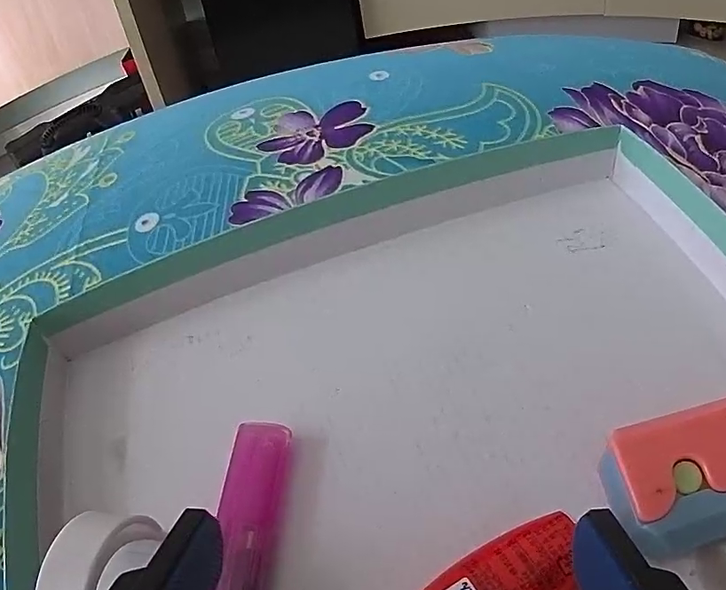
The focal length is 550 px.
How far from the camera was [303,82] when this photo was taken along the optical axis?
0.356m

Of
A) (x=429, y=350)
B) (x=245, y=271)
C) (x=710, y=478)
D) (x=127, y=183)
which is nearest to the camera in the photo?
(x=710, y=478)

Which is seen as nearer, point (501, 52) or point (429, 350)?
point (429, 350)

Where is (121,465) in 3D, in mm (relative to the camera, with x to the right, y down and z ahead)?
(-93, 62, 186)

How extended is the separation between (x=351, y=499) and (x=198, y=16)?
1529 mm

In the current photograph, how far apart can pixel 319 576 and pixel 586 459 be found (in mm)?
93

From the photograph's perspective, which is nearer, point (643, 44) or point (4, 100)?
point (643, 44)

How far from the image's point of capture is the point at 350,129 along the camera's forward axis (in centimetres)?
30.7

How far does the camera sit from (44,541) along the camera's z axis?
157 millimetres

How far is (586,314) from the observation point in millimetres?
198

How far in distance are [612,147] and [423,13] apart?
3.644 feet

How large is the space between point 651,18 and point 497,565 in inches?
65.03

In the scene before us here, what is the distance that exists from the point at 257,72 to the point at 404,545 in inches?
48.10

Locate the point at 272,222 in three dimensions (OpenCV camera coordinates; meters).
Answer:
(-0.037, -0.031, 0.223)

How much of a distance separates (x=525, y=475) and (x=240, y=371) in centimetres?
11.3

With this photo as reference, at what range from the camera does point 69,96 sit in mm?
1392

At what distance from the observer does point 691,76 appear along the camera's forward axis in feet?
1.065

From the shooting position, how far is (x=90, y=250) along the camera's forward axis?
278mm

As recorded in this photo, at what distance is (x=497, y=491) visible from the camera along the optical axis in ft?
0.516

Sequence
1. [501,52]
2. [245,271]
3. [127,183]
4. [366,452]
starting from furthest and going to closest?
[501,52] > [127,183] > [245,271] > [366,452]

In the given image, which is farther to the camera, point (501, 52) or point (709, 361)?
point (501, 52)

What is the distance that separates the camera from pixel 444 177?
9.15 inches

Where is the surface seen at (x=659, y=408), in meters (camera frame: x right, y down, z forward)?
(0.103, 0.037, 0.166)
